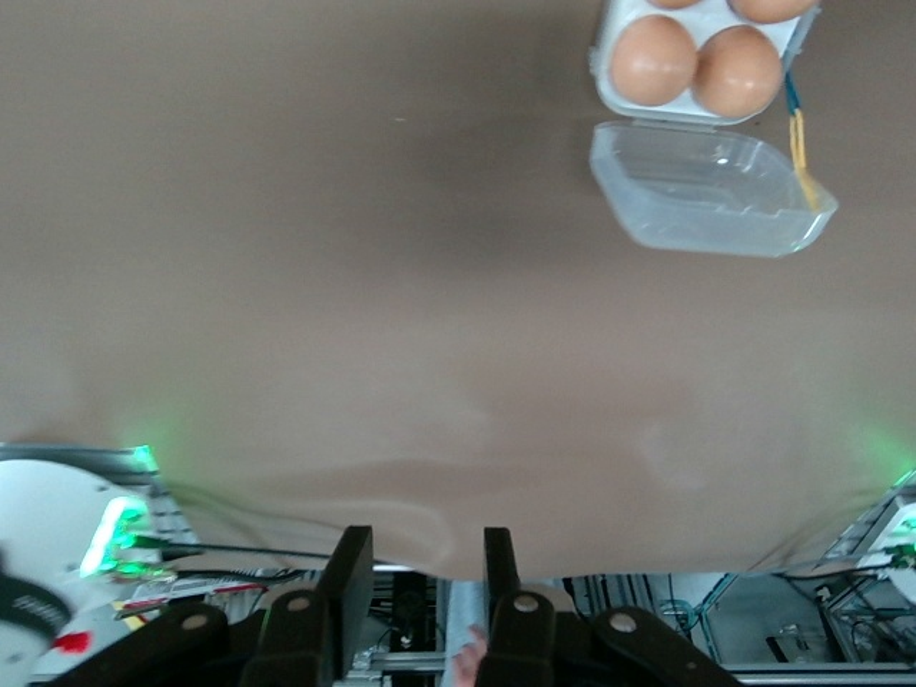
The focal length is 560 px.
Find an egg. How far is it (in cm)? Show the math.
Position in the image: (653, 60)
Edges: (615, 44), (691, 77)
Apparent size = √((691 - 615)² + (77 - 44)²) = 83 px
True size ≈ 4.3 cm
Distance from the camera = focal length × true size / apparent size = 560 × 4.3 / 83 = 29.0 cm
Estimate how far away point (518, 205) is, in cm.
38.6
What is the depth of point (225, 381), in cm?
49.3
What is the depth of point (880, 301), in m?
0.46
